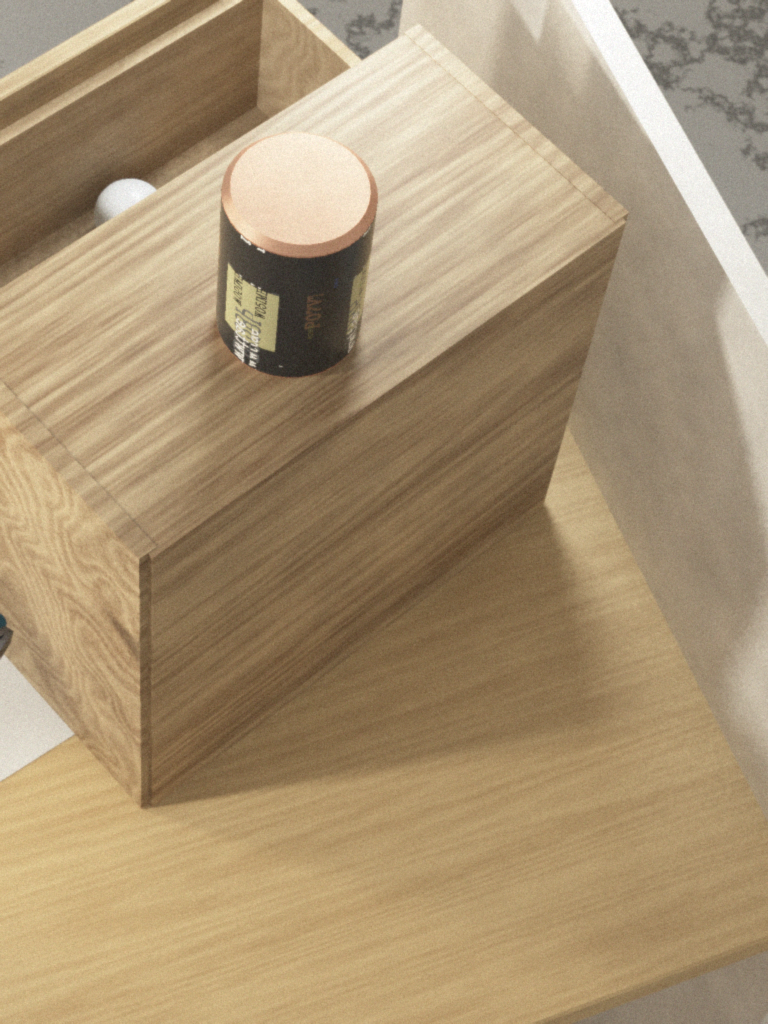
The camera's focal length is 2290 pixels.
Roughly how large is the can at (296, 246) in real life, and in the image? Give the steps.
Physical size ≈ 12.6 cm
Opposite edges: (289, 377), (303, 132)
Size in the image = √((303 − 289)² + (377 − 132)²) = 245 px
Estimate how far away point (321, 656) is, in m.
1.38
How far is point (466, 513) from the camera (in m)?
1.38
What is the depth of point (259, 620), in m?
1.26
